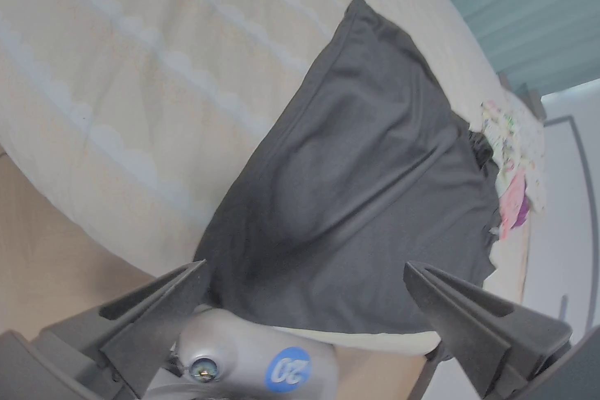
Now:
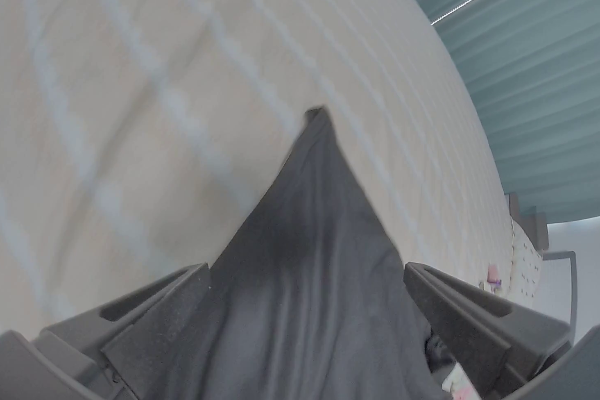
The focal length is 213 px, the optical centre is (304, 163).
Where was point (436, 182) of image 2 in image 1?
[409, 2]
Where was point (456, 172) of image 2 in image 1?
[427, 9]
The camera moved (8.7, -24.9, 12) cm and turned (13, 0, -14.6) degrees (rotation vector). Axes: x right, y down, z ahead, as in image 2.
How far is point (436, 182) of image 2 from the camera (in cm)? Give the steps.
In image 1: (409, 2)
Lens distortion: too large to triangulate
Depth by eye ≈ 35.5 cm
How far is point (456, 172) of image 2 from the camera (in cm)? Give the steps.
In image 1: (427, 9)
Lens distortion: too large to triangulate
Depth by eye ≈ 43.6 cm
